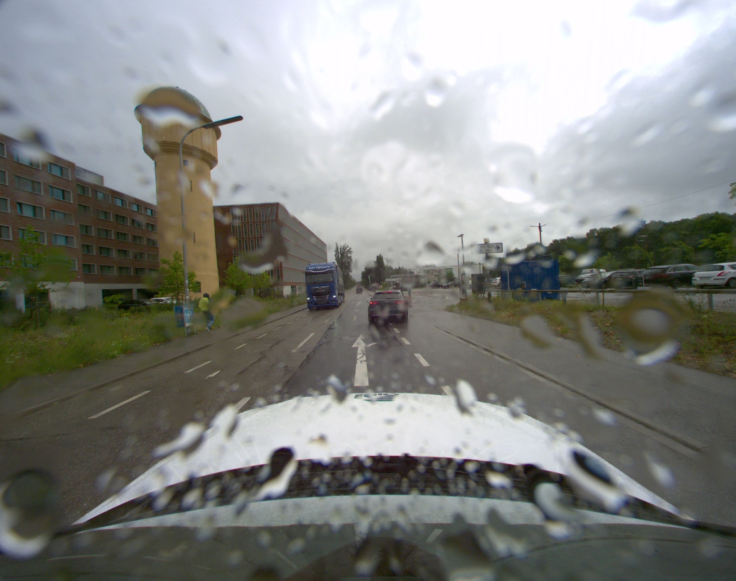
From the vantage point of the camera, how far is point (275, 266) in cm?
6103

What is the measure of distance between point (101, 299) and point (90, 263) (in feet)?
18.8

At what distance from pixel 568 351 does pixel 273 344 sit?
7487 millimetres

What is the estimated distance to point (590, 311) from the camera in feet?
25.9

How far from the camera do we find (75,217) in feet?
123

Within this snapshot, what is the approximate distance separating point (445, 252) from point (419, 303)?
9.83m

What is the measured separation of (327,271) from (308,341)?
14920 millimetres

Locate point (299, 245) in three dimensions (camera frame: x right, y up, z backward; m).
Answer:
(-20.72, 12.02, -78.10)

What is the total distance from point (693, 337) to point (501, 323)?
15.6ft

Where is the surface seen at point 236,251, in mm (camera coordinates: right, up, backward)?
(-30212, 8094, -60964)

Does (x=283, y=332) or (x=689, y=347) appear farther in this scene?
(x=283, y=332)

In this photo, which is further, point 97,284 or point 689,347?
point 97,284

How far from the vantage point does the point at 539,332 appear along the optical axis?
24.5 feet

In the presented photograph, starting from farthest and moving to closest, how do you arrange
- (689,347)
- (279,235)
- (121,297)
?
(279,235), (121,297), (689,347)

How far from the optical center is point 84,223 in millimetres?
42557

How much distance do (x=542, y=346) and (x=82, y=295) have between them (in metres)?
54.0

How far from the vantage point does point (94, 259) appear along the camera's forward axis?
43.8 meters

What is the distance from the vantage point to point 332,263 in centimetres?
2457

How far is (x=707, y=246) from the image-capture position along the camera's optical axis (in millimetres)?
5980

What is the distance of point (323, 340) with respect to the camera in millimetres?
8298

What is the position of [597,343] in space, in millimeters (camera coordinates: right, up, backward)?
(4741, -1133, -5834)

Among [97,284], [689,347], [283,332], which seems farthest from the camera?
[97,284]

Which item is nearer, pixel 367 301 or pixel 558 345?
pixel 558 345
